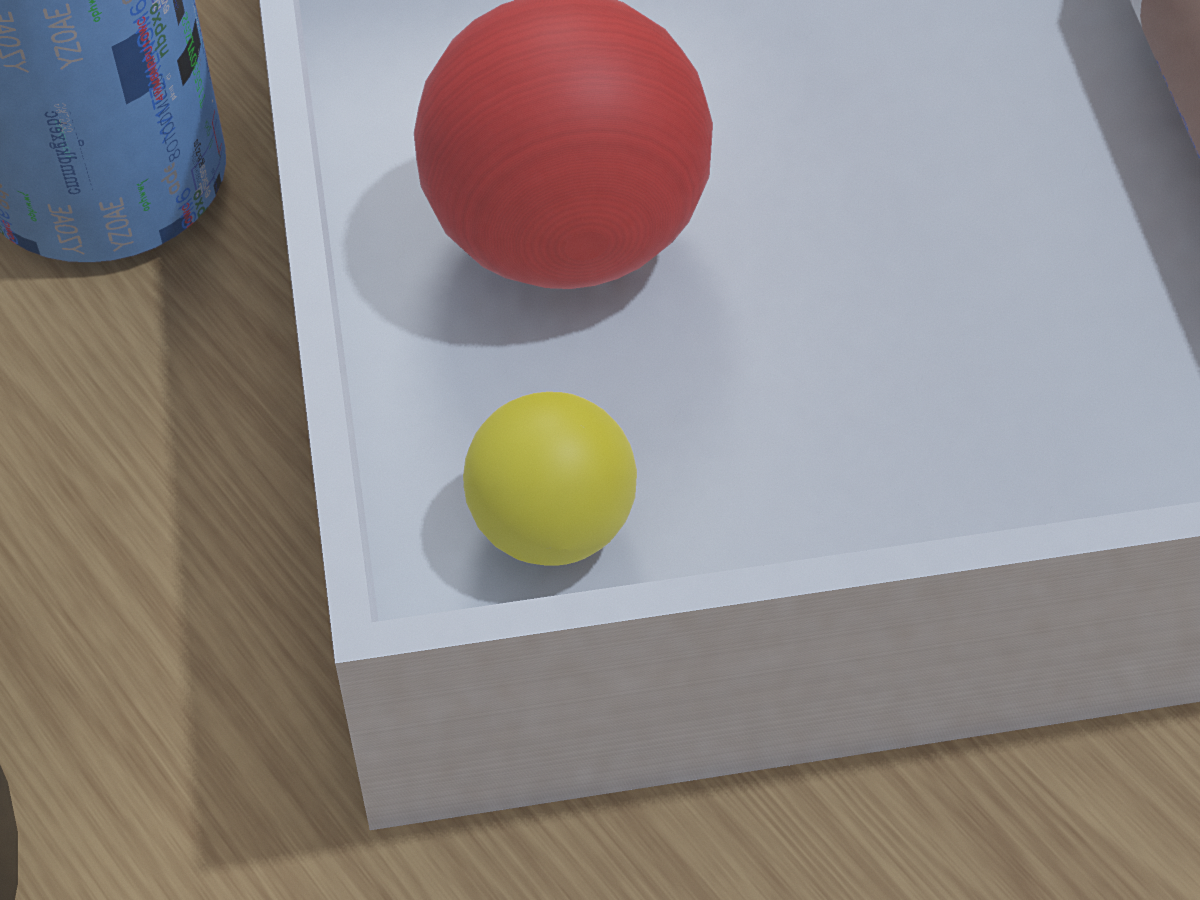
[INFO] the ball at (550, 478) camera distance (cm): 46.9
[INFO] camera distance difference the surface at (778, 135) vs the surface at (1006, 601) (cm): 14.8
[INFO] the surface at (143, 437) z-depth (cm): 52.3
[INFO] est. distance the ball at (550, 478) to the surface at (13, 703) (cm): 13.2
